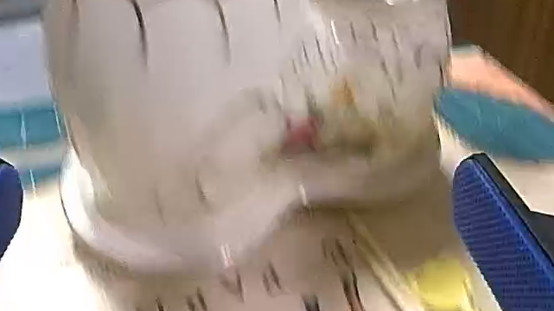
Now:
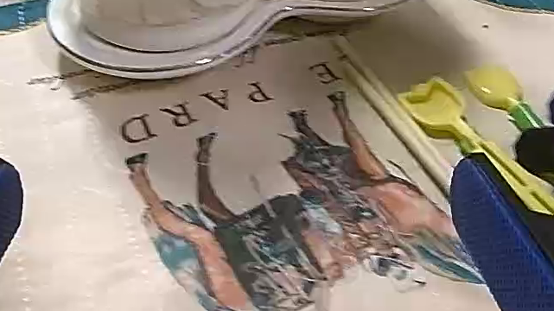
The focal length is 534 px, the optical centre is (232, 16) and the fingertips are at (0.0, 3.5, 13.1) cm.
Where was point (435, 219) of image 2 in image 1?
out of view
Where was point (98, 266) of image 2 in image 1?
out of view
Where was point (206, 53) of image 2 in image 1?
[223, 252]
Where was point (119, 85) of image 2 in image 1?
[137, 277]
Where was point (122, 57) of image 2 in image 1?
[139, 255]
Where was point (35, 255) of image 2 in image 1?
out of view
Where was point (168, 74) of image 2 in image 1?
[185, 273]
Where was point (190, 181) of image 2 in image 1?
out of view
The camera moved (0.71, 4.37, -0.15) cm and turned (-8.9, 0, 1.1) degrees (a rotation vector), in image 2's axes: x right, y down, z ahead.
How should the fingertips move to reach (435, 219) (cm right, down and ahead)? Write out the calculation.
In image 1: out of view, so can't triangulate
Estimated depth ≈ 16.1 cm
Right of the camera ≈ 6.8 cm
Down from the camera ≈ 6.8 cm
Offset = (right, down, depth) - fingertips = (6.8, 6.8, 16.1) - (0.0, 3.5, 13.1) = (6.8, 3.3, 3.0) cm
Would closing now pinch that exact spot? no
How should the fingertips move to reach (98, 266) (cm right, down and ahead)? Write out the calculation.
In image 1: out of view, so can't triangulate
Estimated depth ≈ 14.8 cm
Right of the camera ≈ -4.1 cm
Down from the camera ≈ 7.7 cm
Offset = (right, down, depth) - fingertips = (-4.1, 7.7, 14.8) - (0.0, 3.5, 13.1) = (-4.1, 4.2, 1.7) cm
Would closing now pinch that exact spot? no
